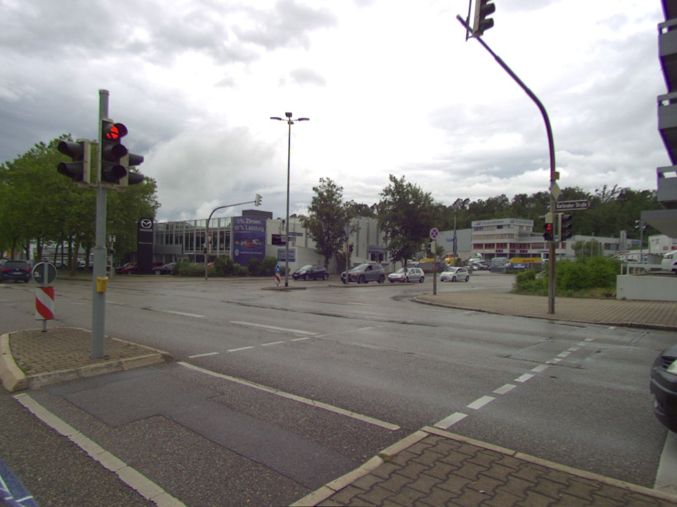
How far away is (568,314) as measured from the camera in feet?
41.8

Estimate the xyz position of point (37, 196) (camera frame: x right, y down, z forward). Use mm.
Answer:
(-27074, -4991, 37105)

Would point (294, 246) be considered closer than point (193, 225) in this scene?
Yes

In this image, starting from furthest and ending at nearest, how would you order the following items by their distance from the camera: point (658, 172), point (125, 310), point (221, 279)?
1. point (221, 279)
2. point (658, 172)
3. point (125, 310)

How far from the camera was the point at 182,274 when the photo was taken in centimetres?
3904

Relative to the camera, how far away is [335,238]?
49.7 metres

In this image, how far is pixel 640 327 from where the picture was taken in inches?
421

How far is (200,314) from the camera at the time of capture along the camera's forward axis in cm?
1138

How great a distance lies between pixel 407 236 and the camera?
57.4 meters

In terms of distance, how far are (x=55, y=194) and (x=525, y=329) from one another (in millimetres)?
40434

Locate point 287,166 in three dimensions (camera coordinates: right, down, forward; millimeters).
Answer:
(-3123, -5204, 25789)

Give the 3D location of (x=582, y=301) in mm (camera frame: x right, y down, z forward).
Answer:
(9130, 1748, 16118)

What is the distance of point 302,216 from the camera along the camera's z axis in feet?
167

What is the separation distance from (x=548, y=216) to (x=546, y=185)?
3.54ft

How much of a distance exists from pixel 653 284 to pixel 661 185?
9940 mm

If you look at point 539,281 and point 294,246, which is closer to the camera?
point 539,281

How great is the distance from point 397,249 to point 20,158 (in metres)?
46.1

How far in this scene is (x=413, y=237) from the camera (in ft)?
187

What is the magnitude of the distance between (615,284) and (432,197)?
4087 cm

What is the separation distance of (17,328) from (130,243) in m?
47.4

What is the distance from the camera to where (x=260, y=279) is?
3824 centimetres

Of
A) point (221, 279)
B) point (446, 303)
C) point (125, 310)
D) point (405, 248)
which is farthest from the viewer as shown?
point (405, 248)
